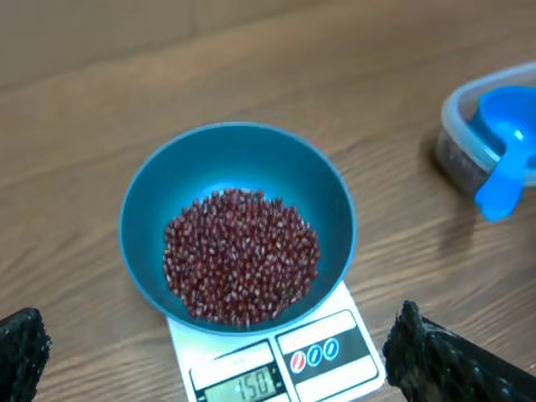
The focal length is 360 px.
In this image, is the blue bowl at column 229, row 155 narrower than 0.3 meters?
Yes.
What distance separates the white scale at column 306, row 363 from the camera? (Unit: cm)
28.6 centimeters.
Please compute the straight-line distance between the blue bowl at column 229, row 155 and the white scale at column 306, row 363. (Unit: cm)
18.3 centimeters.
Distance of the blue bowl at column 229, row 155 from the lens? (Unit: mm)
322 millimeters.
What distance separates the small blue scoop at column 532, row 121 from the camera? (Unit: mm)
358 millimeters.
